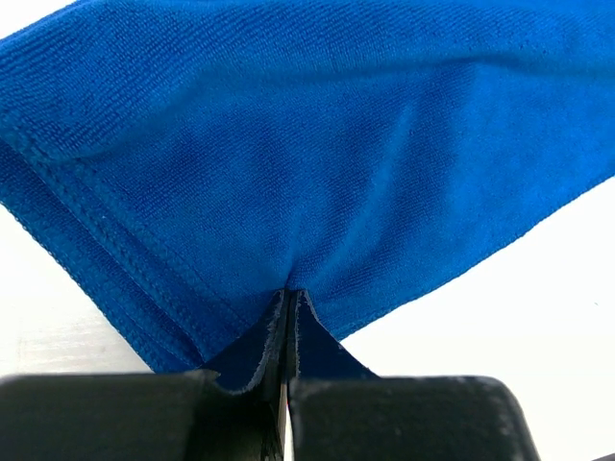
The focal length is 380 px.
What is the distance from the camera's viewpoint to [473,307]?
0.193 m

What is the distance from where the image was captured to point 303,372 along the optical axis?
2.88 inches

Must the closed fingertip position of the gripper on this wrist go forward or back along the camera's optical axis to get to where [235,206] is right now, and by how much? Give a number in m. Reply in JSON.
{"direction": "back", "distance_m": 0.019}

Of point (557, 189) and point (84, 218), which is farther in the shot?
point (557, 189)

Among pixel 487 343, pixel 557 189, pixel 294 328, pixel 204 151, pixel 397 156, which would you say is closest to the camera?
pixel 294 328

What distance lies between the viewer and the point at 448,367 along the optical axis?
0.197m

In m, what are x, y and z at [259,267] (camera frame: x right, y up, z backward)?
(-0.020, -0.012, -0.136)

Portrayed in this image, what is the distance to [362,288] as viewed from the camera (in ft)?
0.504

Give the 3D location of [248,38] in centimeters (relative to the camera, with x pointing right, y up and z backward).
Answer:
(-2.0, 6.0, -11.5)

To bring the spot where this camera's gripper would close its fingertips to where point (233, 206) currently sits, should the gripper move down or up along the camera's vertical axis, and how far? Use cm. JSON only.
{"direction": "up", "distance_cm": 3.4}

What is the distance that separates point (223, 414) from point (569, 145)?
0.198 meters

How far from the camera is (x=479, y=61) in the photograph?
14.6 centimetres

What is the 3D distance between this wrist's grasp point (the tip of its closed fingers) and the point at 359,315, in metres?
0.031

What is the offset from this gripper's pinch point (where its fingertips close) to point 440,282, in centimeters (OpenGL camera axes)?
(6.5, 0.2, -2.1)

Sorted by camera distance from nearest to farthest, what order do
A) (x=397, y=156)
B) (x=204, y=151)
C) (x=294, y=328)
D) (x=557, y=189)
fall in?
(x=294, y=328) < (x=204, y=151) < (x=397, y=156) < (x=557, y=189)

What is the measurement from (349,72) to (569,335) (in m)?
0.210

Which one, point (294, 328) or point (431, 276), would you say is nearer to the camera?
point (294, 328)

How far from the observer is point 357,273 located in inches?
5.94

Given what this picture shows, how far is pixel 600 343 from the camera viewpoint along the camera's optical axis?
0.784ft

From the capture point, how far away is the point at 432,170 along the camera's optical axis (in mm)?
152

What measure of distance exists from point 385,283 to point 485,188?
0.062 m

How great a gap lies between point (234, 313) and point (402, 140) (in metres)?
0.091

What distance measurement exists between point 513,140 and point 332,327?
114mm

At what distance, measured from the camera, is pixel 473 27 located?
138 mm

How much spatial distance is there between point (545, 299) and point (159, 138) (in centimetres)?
21.4

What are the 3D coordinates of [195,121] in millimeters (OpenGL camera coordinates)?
(-38, 36, -119)

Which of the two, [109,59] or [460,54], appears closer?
[109,59]
